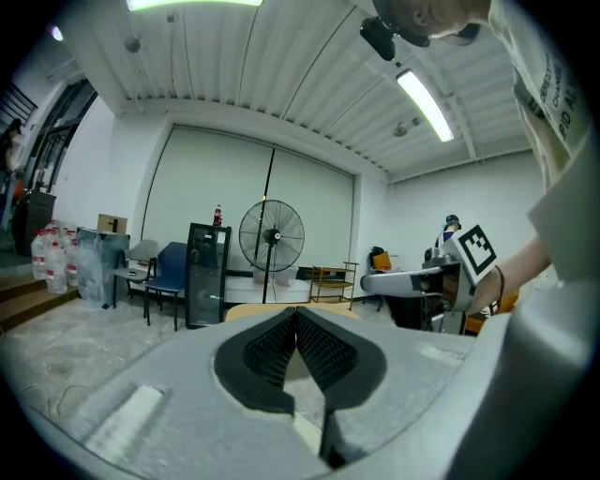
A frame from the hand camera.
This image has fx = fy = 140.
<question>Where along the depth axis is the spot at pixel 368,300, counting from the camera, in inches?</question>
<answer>104.8 inches</answer>
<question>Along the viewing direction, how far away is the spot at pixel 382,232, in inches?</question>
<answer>111.6 inches</answer>
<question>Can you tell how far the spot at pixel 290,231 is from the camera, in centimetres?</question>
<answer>155.5 centimetres</answer>
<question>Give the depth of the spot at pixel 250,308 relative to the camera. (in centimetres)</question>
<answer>99.2 centimetres</answer>
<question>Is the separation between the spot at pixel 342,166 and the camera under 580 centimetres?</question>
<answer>yes</answer>
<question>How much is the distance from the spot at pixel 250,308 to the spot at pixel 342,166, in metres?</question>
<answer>2.835 metres</answer>
